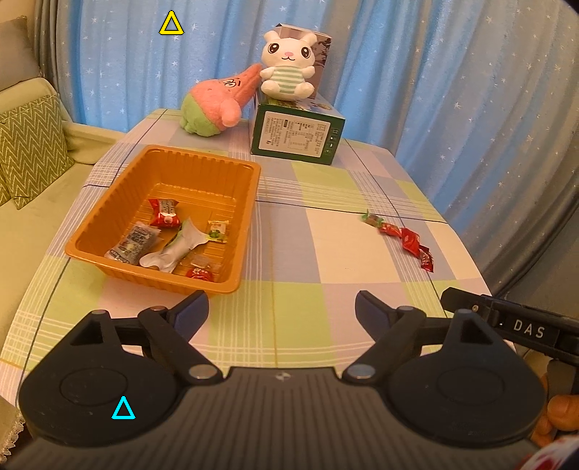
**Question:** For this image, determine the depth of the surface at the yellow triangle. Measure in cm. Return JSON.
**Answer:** {"result_cm": 71.7}

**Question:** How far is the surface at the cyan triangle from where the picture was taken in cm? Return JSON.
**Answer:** {"result_cm": 4.1}

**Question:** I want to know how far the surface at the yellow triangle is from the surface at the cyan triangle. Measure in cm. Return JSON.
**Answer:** {"result_cm": 111.5}

